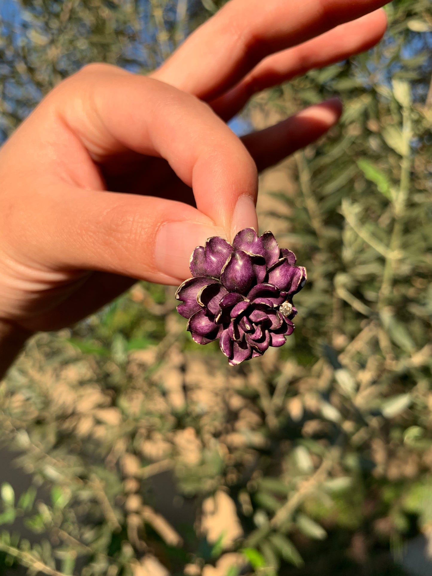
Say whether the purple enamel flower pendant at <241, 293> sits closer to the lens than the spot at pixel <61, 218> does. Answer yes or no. Yes
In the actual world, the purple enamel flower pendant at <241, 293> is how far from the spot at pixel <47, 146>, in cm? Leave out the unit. 9.8
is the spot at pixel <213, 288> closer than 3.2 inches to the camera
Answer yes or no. No
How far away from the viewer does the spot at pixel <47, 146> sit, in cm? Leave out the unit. 18.2
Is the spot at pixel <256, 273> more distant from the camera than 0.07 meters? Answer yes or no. Yes
